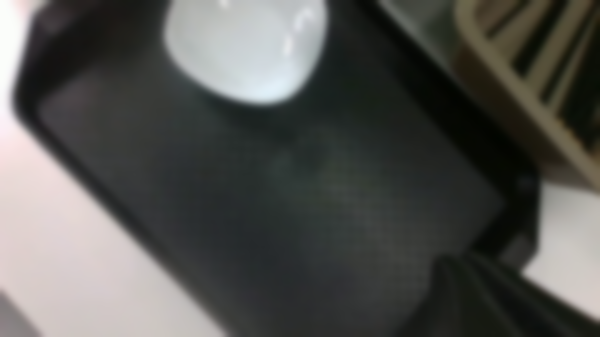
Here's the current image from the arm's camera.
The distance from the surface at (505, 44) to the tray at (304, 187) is 9.5 inches.
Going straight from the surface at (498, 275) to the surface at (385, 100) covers 12.6 inches.
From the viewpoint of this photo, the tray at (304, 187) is 14.8 inches away.
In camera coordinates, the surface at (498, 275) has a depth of 3.8 inches.
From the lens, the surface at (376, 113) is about 15.7 inches away.
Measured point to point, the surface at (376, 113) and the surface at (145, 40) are 8.6 inches apart.
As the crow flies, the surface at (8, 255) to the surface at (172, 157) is 5.9 inches.
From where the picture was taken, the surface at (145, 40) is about 15.1 inches away.
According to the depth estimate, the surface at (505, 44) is 16.4 inches from the camera.
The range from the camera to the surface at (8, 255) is 13.5 inches.
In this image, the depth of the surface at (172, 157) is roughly 14.5 inches.
